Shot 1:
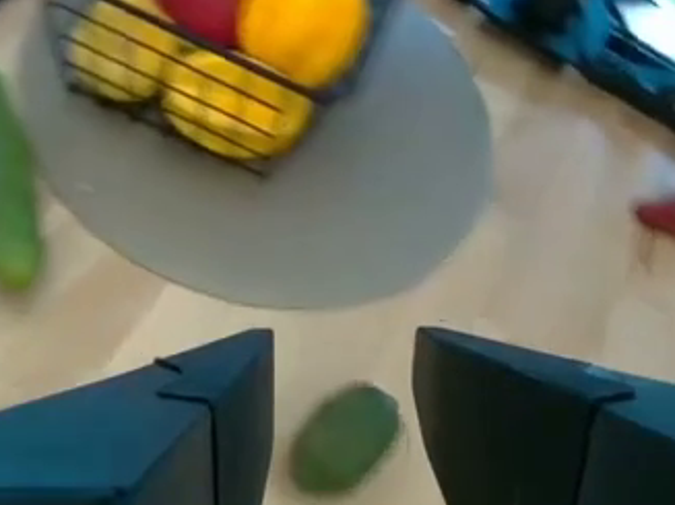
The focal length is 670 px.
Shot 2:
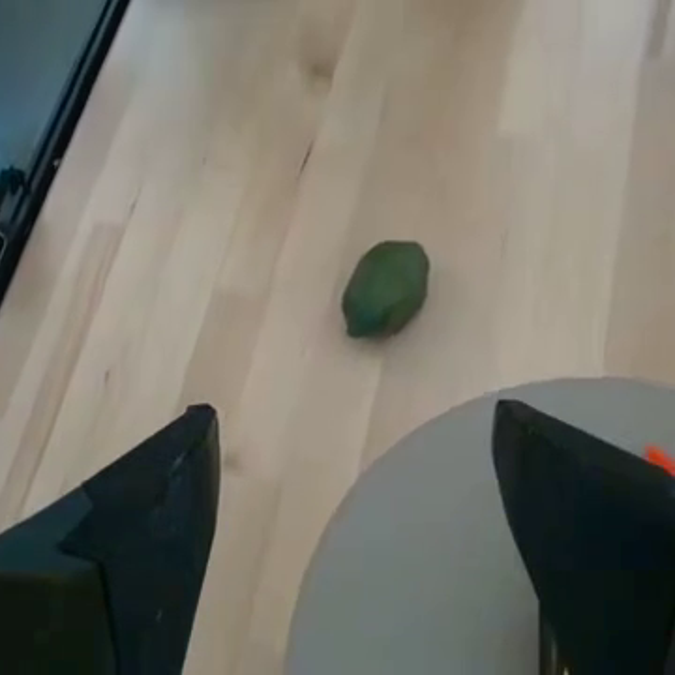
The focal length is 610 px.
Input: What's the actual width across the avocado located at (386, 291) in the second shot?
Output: Approximately 0.054 m
